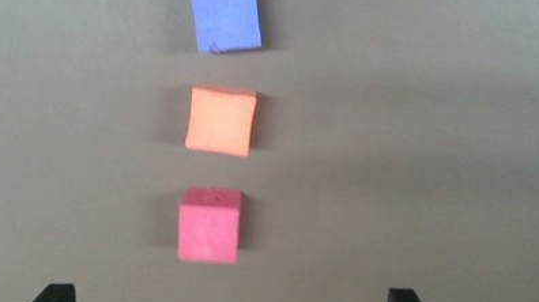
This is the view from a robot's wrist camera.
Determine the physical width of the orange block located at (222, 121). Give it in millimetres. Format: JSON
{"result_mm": 67}
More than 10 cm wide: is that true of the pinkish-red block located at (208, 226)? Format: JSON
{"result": false}
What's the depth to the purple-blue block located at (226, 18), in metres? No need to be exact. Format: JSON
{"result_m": 0.51}
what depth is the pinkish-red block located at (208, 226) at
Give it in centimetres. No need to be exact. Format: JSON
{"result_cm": 54}
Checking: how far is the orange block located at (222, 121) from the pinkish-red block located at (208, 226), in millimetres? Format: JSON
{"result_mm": 108}
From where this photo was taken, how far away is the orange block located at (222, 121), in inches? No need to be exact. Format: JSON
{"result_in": 21}
